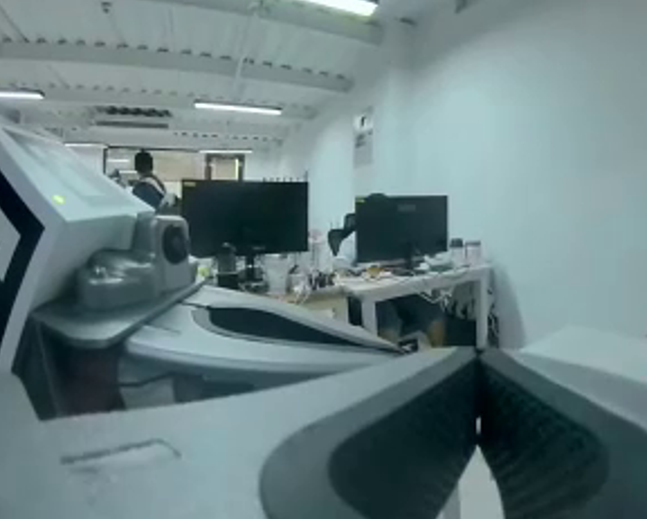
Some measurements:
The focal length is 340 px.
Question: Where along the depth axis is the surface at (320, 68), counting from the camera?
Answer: The camera is 368.3 centimeters from the surface at (320, 68).

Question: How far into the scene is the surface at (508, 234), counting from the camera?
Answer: About 174.2 centimeters.

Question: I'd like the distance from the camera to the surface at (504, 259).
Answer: It's about 180.6 centimeters away.

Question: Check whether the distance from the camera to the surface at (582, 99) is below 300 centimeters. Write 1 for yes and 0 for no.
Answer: 1

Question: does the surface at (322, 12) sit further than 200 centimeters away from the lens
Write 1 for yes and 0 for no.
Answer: 1

